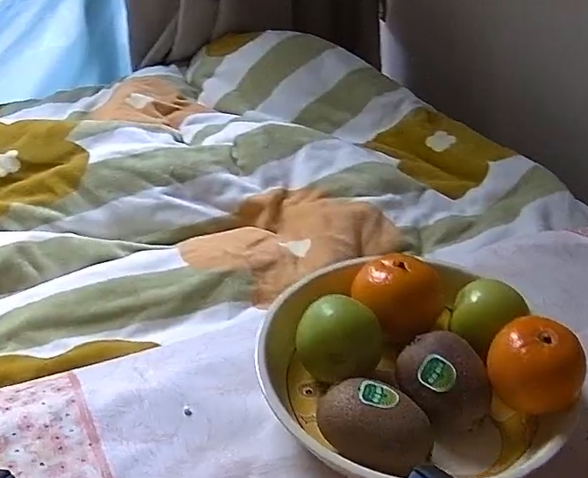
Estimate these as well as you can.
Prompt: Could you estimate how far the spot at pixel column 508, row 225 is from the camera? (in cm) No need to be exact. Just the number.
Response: 86

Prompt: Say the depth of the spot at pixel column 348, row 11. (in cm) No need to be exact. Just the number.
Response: 154

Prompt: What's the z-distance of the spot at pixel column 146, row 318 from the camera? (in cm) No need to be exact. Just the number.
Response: 71

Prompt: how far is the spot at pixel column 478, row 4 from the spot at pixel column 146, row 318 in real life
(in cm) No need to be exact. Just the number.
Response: 99

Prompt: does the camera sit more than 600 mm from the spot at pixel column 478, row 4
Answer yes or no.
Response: Yes.

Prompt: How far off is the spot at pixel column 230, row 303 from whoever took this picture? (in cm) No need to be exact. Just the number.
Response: 74

